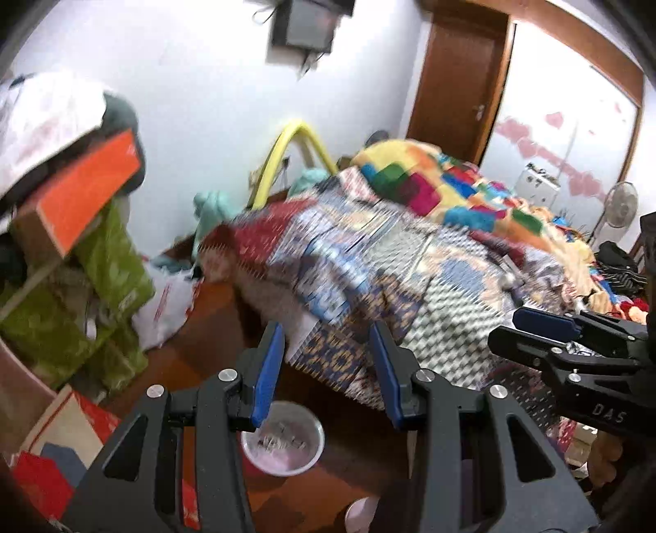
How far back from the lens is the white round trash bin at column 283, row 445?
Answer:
567mm
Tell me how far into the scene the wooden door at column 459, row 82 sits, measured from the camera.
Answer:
2001mm
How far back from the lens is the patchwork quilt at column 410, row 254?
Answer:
560mm
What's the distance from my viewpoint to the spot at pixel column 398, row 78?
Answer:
2019mm
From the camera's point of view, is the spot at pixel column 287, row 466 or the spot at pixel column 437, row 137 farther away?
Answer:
The spot at pixel column 437, row 137
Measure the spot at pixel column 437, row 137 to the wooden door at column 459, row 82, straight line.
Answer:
779mm
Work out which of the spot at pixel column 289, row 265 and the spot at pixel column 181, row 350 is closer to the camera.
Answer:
The spot at pixel column 289, row 265
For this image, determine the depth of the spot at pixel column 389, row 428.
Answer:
665mm
